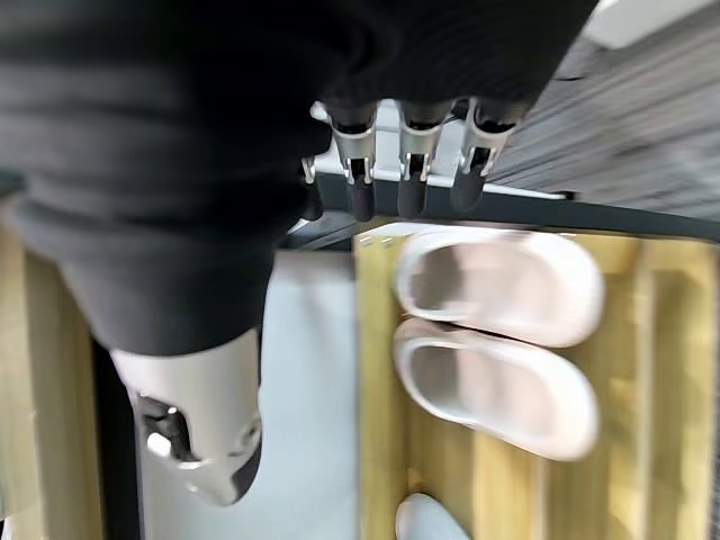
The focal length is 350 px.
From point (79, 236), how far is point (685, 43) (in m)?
0.830

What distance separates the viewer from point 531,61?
0.208 ft

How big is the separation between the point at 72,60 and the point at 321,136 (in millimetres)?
35

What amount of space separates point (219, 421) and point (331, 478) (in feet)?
1.608

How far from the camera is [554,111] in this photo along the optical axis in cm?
72.8

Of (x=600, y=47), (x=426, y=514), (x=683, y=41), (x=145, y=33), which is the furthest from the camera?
(x=600, y=47)

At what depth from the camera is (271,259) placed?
0.061m

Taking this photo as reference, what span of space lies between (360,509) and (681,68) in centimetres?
82.6

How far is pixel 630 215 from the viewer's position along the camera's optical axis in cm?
35.1

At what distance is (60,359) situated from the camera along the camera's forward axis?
12.53 inches

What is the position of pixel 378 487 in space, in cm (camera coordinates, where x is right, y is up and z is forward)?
(4.8, -27.4, 48.5)

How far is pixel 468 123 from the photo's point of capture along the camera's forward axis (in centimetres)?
12.2

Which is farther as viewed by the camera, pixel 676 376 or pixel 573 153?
pixel 573 153

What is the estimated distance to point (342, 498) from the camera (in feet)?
1.615

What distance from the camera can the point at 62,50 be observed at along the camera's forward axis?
0.037m

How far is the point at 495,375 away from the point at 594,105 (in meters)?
0.637

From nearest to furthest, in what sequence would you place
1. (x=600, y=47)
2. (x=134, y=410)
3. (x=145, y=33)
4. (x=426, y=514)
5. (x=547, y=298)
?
1. (x=145, y=33)
2. (x=134, y=410)
3. (x=547, y=298)
4. (x=426, y=514)
5. (x=600, y=47)

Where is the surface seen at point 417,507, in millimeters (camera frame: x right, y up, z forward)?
(93, -276, 442)

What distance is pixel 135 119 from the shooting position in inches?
1.60

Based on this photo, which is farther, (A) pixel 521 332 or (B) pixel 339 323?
(B) pixel 339 323

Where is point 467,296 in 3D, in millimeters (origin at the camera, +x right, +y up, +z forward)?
(120, -8, 342)

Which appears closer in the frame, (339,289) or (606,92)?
(339,289)

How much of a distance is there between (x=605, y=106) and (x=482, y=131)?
72.9cm
